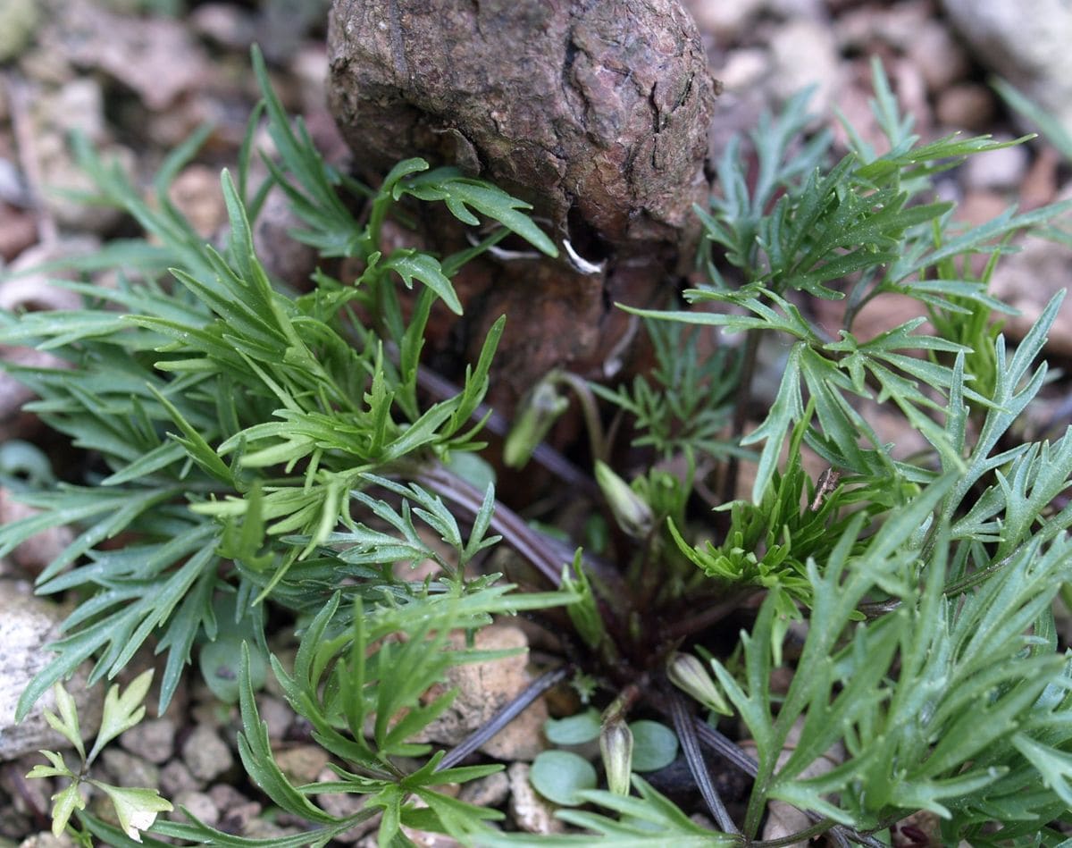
If I'm looking through this camera, how far away is the point at (767, 45), in cm? Roughly is fine. Digits only.
Answer: 24
The grey stone located at (805, 61) or the brown rock located at (489, 698): which one is nearer the camera?
Answer: brown rock
How far away from the viewer does the small round leaf located at (562, 776) sit, in cm? Roughly is fine. Digits only.
Answer: 16
camera to the small pebble located at (531, 803) distance pls
In cm, please. Roughly is fine. Digits only.
Answer: 16
hey which is further back, the point at (838, 41) or the point at (423, 144)
Answer: point at (838, 41)
Tell me if the flower bud located at (532, 422) is nearer to the camera than 43 cm. Reply YES or NO.
Answer: YES.
